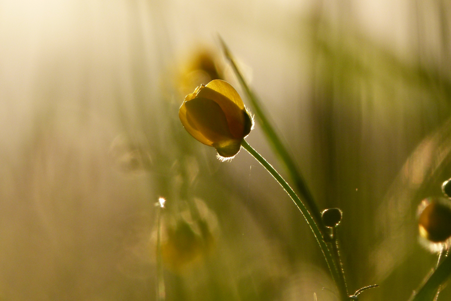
Query: Can you tell me which is farther away, the point at x=208, y=129 or the point at x=421, y=182?
Result: The point at x=421, y=182
Query: Compute the depth of the yellow petal at x=226, y=107 in camera coordinates. I need it in inches.
Result: 3.7 inches
Query: Is the point at x=200, y=126 in excess of 2.1 inches from the lens?
Result: Yes
Query: Say the depth of the point at x=232, y=120. I need it in inches.
Result: 3.8 inches
Query: Report the point-to-point distance between the point at x=208, y=129 and the yellow petal at x=226, y=107. I need it in inches.
Result: 0.2 inches
Query: What is the true 3D distance from the point at x=200, y=126 to the point at x=421, y=182 (inches)?
Result: 2.4 inches
